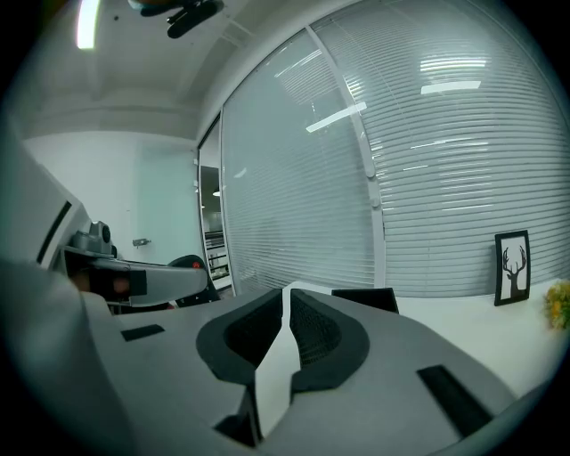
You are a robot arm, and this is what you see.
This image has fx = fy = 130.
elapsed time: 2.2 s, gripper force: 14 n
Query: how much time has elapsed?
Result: 2.2 seconds have elapsed.
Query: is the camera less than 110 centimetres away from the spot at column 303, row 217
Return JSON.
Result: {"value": true}
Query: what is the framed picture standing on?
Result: it's standing on a white surface.
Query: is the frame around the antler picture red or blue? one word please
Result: black
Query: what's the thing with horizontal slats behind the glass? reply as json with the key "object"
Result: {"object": "window blinds"}
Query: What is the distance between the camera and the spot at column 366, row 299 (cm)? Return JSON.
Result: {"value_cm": 24.4}
